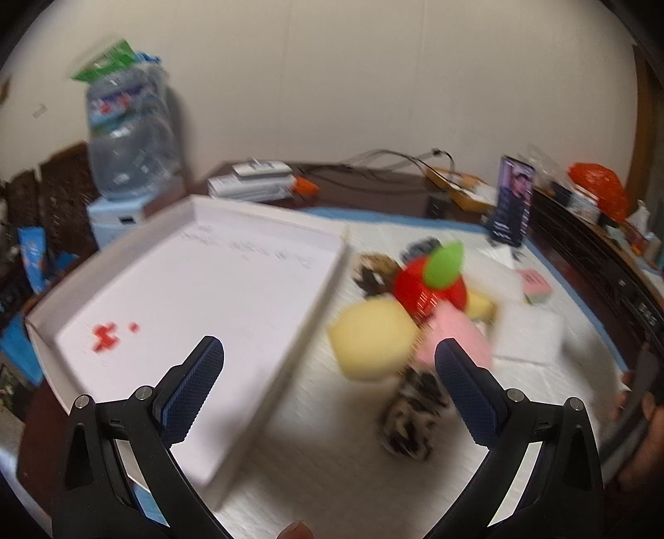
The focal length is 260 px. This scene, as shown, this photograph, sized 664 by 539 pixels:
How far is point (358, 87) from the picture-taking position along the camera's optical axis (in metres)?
0.592

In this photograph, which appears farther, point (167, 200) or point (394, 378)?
point (167, 200)

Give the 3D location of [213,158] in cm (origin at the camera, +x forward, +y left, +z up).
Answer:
(70.8, 37.3, 36.3)

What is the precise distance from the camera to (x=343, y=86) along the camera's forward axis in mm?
591

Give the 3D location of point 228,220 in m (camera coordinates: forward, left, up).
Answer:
(0.335, 0.141, 0.071)

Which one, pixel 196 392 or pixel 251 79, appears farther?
pixel 251 79

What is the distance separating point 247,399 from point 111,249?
0.783 ft

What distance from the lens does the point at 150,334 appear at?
0.610ft

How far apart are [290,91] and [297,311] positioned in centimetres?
66.9

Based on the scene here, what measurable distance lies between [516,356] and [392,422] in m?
0.159

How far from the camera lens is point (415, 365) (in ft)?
0.509

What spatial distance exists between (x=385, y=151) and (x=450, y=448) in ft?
2.507

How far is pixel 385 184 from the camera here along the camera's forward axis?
22.80 inches

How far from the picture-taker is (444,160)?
0.719 metres

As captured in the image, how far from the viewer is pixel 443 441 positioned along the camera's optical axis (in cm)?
13.7

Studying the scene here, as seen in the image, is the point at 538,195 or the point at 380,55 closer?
the point at 380,55

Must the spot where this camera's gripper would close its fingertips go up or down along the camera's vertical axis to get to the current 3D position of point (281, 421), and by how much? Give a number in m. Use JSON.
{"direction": "down", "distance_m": 0.066}

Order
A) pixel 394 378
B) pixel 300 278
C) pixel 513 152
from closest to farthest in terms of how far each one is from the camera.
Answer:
pixel 394 378
pixel 300 278
pixel 513 152

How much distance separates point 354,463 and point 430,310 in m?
0.128

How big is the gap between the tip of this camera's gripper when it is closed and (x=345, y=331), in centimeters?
5.4

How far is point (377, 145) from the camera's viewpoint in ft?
2.302

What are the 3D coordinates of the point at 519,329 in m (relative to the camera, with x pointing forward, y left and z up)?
(0.225, -0.216, -0.066)

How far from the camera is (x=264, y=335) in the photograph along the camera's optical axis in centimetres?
20.5

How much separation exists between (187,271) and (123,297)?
86 mm

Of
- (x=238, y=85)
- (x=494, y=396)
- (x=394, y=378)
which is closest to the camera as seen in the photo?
(x=494, y=396)

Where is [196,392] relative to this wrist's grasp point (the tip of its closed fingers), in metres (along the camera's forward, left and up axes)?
(-0.053, 0.049, -0.010)

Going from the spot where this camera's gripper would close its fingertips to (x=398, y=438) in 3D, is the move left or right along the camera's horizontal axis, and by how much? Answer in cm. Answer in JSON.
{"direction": "right", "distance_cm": 4.3}
